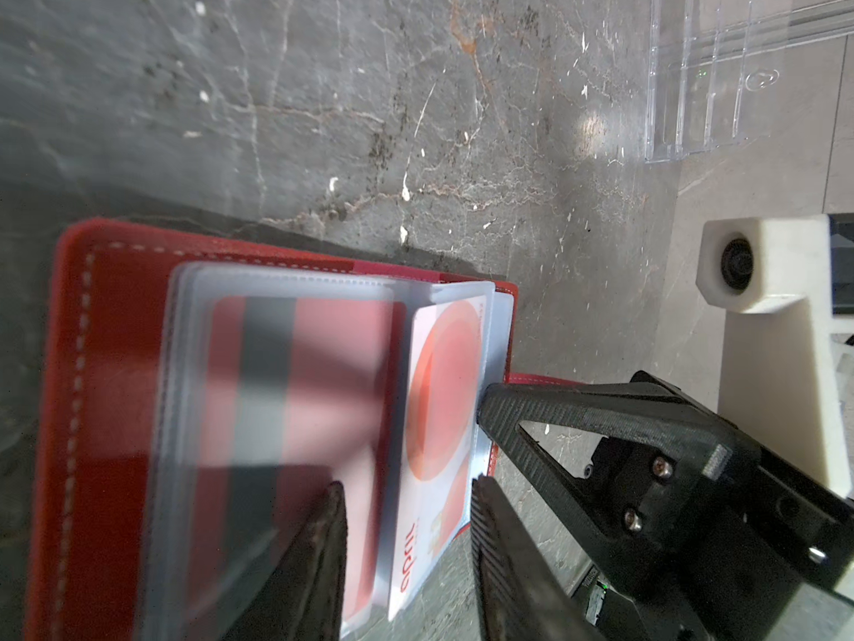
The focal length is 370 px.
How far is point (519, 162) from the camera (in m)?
0.176
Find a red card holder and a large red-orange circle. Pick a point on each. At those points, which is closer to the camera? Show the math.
Red card holder: pixel (113, 265), depth ≈ 5.8 cm
Large red-orange circle: pixel (444, 384), depth ≈ 12.3 cm
Compare the depths: 5.8 < 12.3
Closer: red card holder
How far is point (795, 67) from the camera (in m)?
0.590
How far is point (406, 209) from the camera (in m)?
0.121
